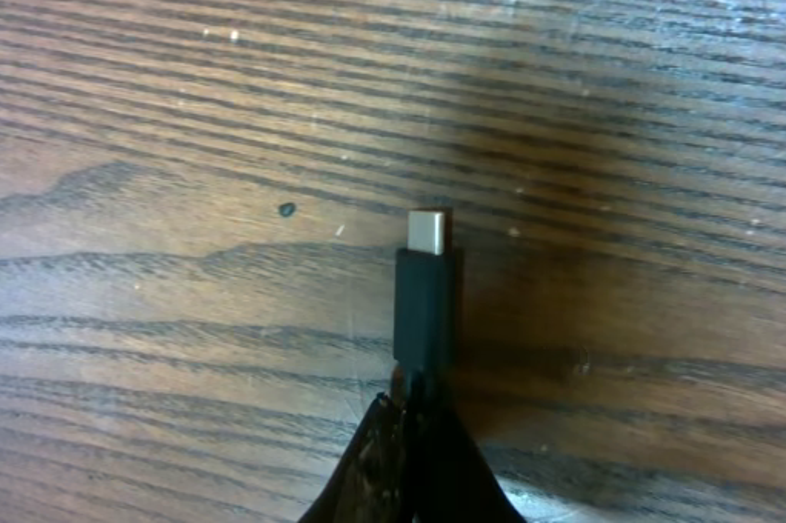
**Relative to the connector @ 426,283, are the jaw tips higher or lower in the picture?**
Lower.

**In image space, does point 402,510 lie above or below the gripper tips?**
Below.

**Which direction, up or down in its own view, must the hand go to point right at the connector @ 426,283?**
Up.

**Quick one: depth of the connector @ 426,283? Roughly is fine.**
79 mm.

